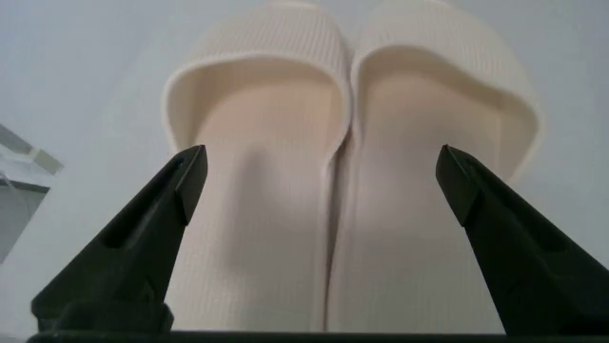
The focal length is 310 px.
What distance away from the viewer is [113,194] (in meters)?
0.189

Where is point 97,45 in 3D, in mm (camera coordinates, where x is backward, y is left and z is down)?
(-415, 275, -167)

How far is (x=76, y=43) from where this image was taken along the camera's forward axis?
420mm

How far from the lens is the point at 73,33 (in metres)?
0.406

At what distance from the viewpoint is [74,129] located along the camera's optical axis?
626 millimetres

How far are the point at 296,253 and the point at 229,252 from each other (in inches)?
1.35

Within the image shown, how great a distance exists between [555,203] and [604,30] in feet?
0.622

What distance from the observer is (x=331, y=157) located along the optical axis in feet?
0.576

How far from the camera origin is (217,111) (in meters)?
0.186

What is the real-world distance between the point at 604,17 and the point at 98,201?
0.418 metres

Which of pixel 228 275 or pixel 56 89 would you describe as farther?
pixel 56 89

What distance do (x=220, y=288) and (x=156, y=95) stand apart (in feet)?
0.493

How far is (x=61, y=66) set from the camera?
46.4 cm

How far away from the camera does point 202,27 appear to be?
269 mm

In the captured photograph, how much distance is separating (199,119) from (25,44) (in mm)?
446

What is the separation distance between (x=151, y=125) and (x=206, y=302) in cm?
12.7

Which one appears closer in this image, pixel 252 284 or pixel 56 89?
pixel 252 284

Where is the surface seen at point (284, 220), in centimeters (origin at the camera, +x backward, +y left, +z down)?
(-16.5, 0.9, 2.7)

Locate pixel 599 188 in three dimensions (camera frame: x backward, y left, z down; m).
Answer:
(-0.183, -0.177, 0.011)

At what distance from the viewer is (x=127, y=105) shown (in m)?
0.226

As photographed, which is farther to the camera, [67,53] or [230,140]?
[67,53]
